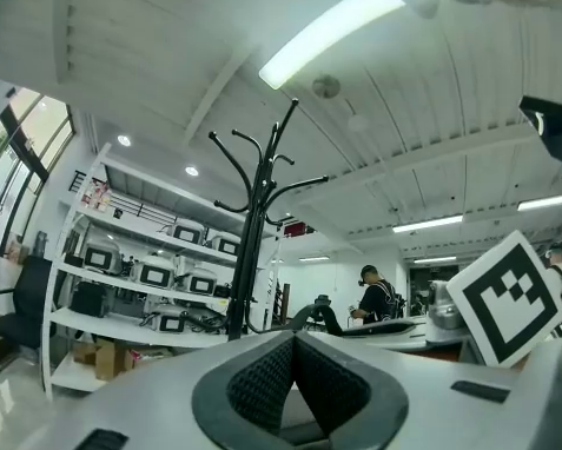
Looking at pixel (198, 283) and pixel (286, 246), the one further back is pixel (286, 246).
The depth of pixel (382, 200) is 2.66 m.
Looking through the camera, pixel (134, 285) is about 1.01 m away.
Measured from the camera, pixel (409, 137) is 1.55 m away.
Measured from the camera, pixel (336, 235) is 3.78 m away.
Going straight from pixel (418, 252) to pixel (409, 137) covers 3.49 m.
